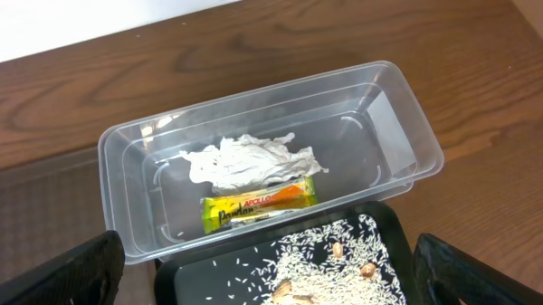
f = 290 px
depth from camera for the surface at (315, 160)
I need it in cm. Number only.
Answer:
36.2
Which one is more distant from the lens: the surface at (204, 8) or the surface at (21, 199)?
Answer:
surface at (204, 8)
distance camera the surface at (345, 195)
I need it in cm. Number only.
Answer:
37.6
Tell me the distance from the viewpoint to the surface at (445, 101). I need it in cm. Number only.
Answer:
43.6
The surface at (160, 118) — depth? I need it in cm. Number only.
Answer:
29.4
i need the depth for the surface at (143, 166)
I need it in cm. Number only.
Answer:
34.8
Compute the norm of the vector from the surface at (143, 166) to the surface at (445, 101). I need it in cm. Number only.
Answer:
42.9
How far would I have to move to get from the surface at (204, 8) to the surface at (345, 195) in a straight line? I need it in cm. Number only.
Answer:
36.2
